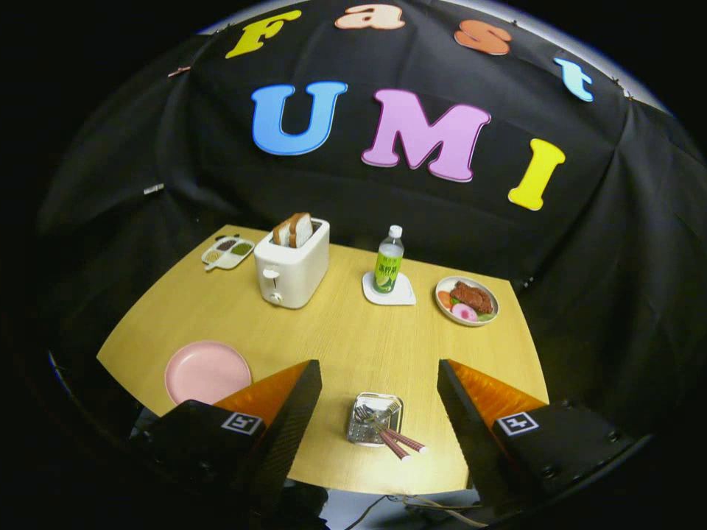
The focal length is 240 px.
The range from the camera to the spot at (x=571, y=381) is 503 millimetres.
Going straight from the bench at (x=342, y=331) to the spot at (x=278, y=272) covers 206 millimetres.
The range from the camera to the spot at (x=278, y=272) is 506 millimetres.
